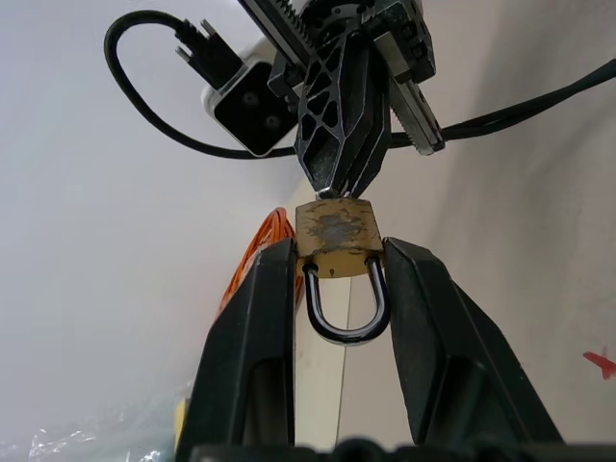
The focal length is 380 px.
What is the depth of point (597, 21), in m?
0.223
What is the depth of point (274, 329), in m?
0.067
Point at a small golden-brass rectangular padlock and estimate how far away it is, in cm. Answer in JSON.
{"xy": [337, 230], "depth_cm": 10.9}
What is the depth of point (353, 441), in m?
0.057
